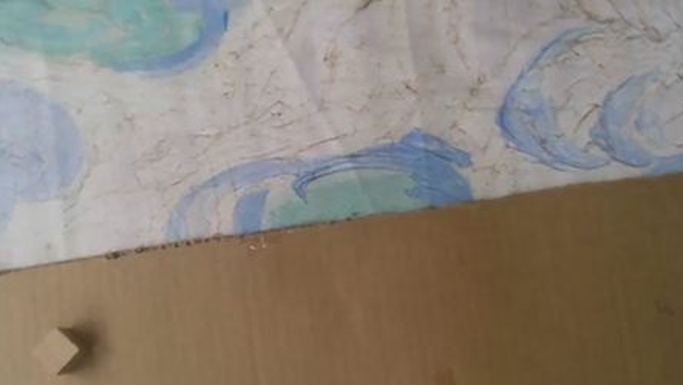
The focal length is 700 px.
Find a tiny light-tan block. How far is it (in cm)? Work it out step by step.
Location: (57, 350)
Edge pixels: (43, 365), (69, 339)
Apparent size = sqrt((69 - 43)^2 + (365 - 339)^2) = 37 px
Physical size ≈ 2.1 cm
Distance from the camera = focal length * physical size / apparent size = 700 * 2.1 / 37 = 39.7 cm
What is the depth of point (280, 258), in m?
0.426
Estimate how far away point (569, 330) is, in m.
0.421
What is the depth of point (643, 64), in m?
0.436
